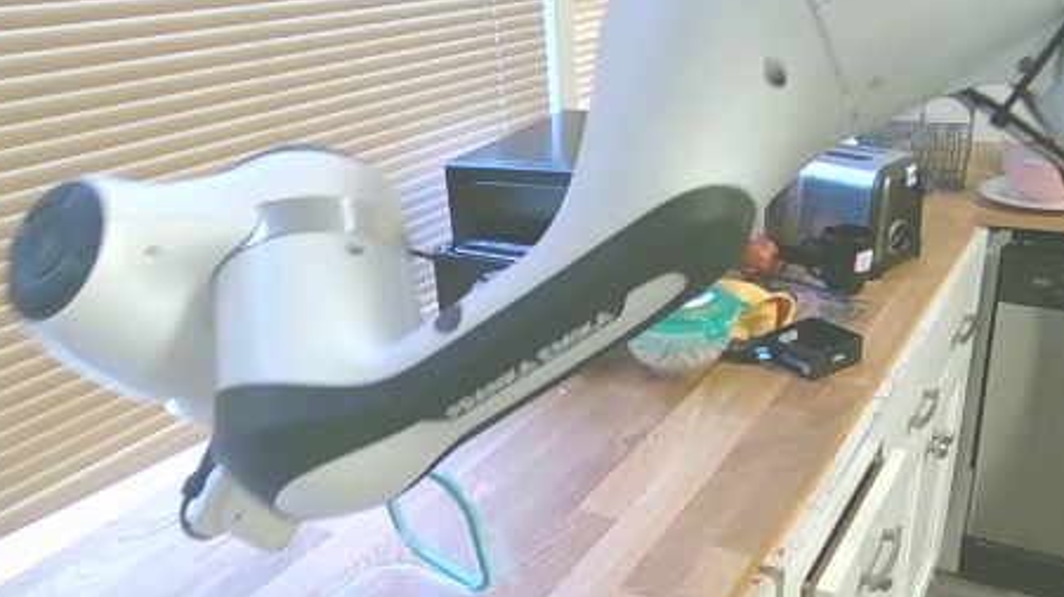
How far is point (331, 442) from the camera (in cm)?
38.2
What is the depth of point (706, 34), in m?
0.329
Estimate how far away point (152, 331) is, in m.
0.427
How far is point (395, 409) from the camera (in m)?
0.378
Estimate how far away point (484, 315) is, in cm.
36.7
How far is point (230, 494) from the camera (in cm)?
55.5
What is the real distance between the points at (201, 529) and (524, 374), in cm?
29.2
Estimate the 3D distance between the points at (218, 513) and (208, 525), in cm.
1.9
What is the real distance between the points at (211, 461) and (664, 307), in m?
0.309
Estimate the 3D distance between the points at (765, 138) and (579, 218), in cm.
7.4
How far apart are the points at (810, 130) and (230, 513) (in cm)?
39.9
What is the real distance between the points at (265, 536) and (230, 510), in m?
0.044
